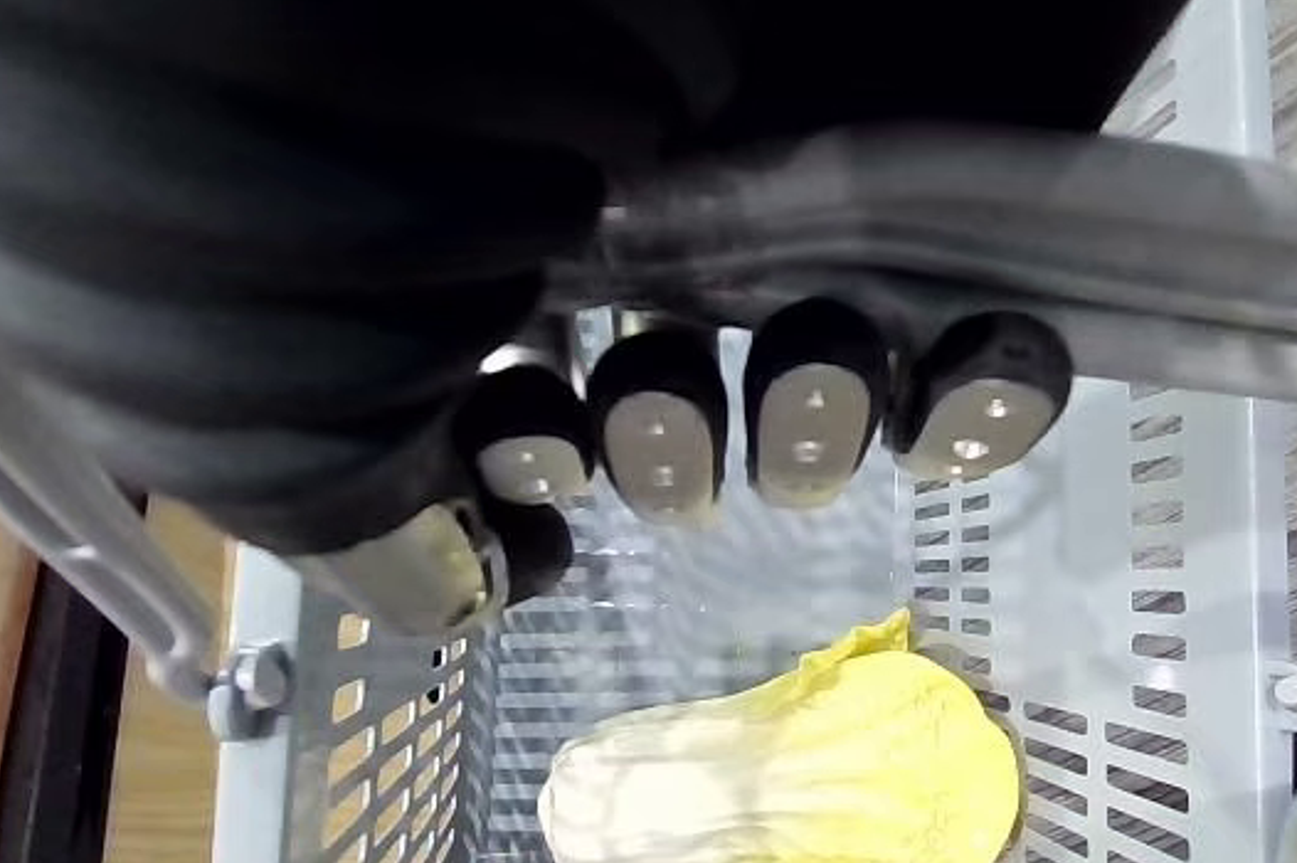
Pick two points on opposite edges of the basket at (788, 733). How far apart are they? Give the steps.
Physical size ≈ 23.3 cm
Endpoints: (272, 733), (1283, 733)
Size in pixels = 1283 − 272 = 1011 px
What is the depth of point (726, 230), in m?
0.073
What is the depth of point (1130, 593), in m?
0.232
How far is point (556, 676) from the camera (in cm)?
36.1
